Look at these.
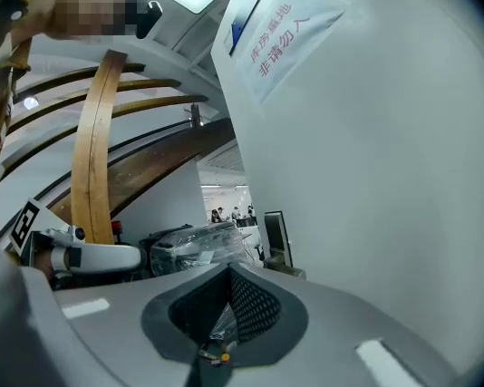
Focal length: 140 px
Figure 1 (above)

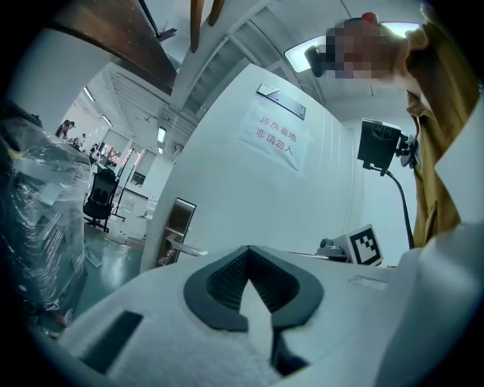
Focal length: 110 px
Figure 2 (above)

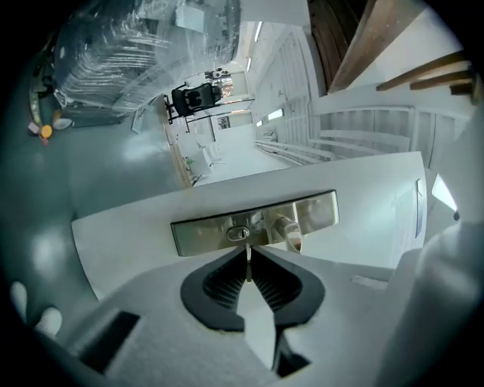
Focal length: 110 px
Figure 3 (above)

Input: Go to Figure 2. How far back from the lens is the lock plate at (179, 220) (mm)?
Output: 334
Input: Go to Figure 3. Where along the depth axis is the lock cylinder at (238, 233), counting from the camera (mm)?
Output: 181
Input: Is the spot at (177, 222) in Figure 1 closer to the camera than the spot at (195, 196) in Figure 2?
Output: Nope
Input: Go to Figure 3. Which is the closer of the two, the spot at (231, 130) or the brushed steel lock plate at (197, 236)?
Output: brushed steel lock plate at (197, 236)
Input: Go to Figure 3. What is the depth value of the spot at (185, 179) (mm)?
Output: 2071
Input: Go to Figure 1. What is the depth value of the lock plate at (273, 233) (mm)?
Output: 363
